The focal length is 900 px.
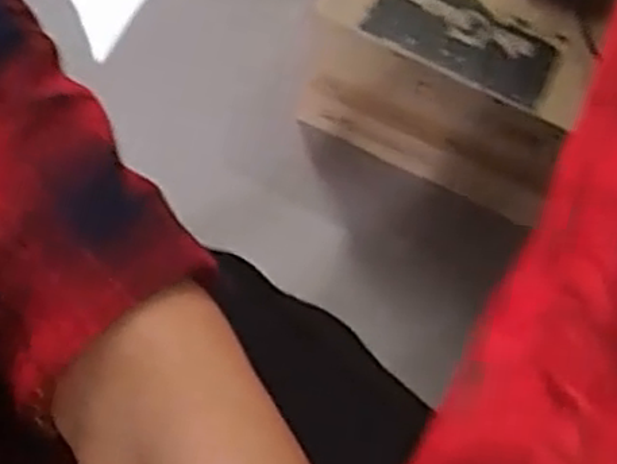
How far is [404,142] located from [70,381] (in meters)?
0.675

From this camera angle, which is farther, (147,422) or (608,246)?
(608,246)

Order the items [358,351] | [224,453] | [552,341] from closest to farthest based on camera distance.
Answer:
1. [224,453]
2. [552,341]
3. [358,351]

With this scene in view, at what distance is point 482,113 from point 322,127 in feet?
0.663

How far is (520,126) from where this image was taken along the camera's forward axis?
0.773m

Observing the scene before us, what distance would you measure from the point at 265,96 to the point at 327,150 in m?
0.086

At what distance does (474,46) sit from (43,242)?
596mm

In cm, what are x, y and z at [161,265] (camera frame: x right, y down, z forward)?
(-3.9, 0.9, 23.5)

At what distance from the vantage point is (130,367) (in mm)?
219

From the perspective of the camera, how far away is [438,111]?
80.5 cm

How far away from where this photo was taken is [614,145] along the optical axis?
1.344 feet

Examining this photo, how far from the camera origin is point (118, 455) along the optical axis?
0.716 feet

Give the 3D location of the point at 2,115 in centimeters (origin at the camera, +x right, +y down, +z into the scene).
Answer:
(-8.6, -3.3, 24.6)

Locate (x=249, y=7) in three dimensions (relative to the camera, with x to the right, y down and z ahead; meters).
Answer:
(-0.063, -0.239, 0.948)

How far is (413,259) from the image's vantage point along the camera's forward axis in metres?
0.886

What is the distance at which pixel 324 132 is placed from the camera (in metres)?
0.932

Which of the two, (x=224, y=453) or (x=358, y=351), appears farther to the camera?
(x=358, y=351)

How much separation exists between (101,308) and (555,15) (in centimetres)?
65.4

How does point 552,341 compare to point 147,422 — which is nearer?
point 147,422

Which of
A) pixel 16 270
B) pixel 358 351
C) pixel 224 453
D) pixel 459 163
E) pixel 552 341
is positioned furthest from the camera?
pixel 459 163

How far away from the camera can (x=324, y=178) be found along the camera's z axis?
92.6 cm

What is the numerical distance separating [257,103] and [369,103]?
0.148 m

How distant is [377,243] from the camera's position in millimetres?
900
